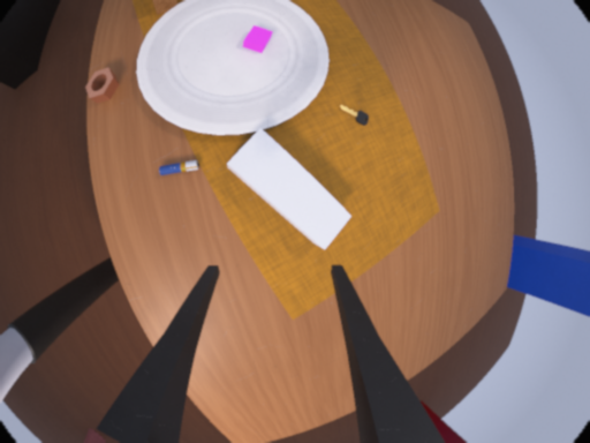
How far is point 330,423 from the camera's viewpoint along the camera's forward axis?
1251mm

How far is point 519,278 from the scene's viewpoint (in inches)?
39.96

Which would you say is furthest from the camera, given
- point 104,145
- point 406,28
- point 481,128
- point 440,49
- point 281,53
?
point 481,128

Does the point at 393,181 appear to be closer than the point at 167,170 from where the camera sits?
No

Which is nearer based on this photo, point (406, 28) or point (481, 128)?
point (406, 28)

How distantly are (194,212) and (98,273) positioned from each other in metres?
0.56

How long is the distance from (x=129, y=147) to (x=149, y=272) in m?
0.15

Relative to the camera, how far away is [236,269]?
0.820 feet

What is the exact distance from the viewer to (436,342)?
39.6 centimetres

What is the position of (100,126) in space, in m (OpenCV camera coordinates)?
(-0.239, -0.117, 0.179)

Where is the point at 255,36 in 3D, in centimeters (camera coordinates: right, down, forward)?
(-4.8, -22.5, 20.0)

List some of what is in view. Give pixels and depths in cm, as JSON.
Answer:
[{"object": "block", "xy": [289, 188], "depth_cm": 22.1}, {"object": "plate", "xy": [229, 75], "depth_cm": 21.4}, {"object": "nut", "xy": [98, 82], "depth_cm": 15.9}, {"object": "battery", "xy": [179, 167], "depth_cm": 20.8}, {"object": "key", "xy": [357, 115], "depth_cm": 26.5}]

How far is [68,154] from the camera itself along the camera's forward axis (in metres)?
0.61

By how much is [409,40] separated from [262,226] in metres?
0.44

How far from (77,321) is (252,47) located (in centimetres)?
143.5

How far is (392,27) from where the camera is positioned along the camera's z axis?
269 mm

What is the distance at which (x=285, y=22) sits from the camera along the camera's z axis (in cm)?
21.5

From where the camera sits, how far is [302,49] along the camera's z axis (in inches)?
8.90
